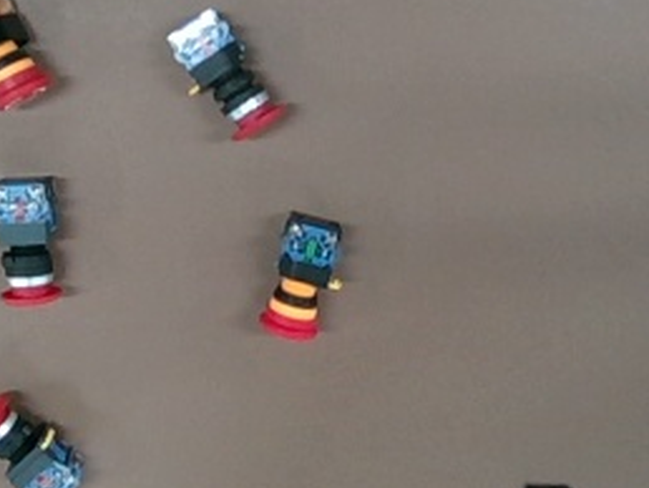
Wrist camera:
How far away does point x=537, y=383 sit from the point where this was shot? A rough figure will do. 67 cm
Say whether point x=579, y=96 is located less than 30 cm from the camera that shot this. no
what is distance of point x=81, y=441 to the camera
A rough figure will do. 66 cm
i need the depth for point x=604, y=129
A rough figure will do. 62 cm
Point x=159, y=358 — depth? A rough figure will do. 65 cm
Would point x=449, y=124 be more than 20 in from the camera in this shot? yes
